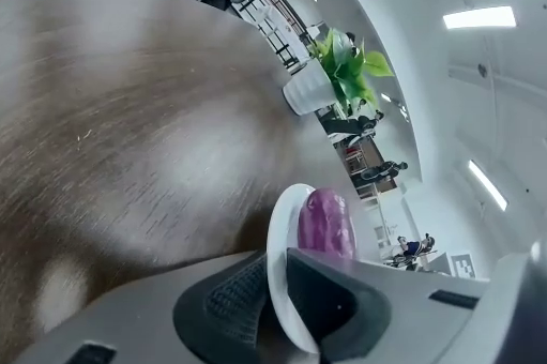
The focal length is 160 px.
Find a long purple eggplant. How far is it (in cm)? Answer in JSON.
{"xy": [325, 230], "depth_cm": 11.9}
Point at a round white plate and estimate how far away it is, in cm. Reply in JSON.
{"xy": [276, 260], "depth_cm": 8.3}
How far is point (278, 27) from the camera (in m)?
1.927
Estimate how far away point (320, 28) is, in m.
3.110
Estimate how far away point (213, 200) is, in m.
0.112
